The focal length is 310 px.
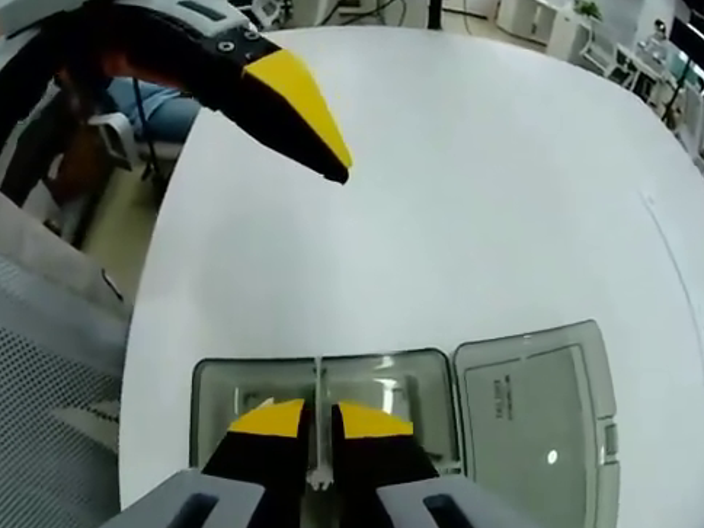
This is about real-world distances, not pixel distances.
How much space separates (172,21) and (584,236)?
12.62 inches

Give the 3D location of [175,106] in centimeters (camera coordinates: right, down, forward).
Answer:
(-53.5, -49.4, 75.0)

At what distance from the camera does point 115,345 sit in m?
0.164

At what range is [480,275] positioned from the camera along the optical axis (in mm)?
200

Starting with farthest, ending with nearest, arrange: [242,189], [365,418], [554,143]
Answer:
1. [554,143]
2. [242,189]
3. [365,418]

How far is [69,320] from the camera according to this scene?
0.132 m

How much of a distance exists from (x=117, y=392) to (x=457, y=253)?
26.3cm

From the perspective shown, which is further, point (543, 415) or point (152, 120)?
point (152, 120)

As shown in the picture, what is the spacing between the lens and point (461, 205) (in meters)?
0.232

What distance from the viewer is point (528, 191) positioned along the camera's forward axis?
0.246 metres

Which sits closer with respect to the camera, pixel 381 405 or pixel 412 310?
pixel 381 405

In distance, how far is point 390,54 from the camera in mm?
394

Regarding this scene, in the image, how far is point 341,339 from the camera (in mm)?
176

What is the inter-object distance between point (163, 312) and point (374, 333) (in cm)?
14.1

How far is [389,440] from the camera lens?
81 millimetres

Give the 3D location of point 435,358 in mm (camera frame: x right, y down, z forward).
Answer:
(38, 42, 129)

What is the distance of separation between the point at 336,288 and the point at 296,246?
0.140 feet

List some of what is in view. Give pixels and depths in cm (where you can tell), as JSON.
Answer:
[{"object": "clear divider", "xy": [317, 466]}, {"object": "open plastic box", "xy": [205, 406], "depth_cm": 11.8}]
